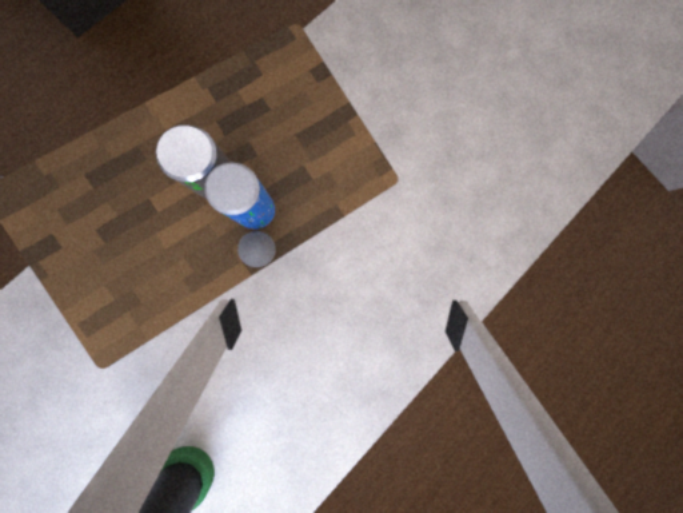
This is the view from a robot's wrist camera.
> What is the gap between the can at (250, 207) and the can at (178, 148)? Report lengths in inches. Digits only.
0.3
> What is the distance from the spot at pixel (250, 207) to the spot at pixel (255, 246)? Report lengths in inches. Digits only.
3.0
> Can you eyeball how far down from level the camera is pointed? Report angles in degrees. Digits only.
84
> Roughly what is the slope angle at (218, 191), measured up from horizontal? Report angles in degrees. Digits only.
0
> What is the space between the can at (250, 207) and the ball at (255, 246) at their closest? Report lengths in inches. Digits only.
0.3
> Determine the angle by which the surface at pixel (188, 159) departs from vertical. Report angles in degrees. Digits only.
90
